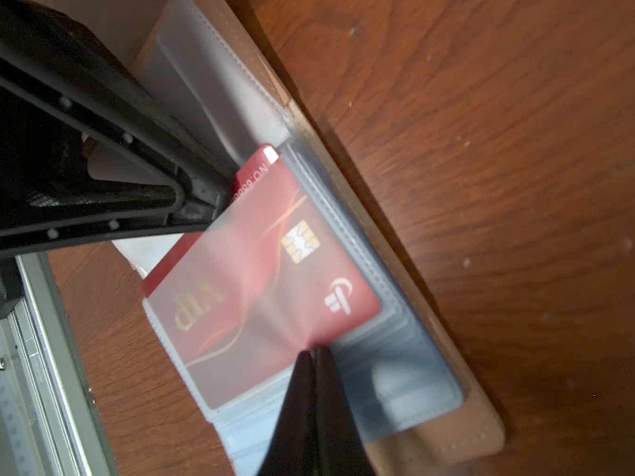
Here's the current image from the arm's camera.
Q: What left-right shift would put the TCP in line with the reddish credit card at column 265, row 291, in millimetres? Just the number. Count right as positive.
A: -19
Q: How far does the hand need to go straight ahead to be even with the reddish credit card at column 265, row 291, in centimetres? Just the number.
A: 2
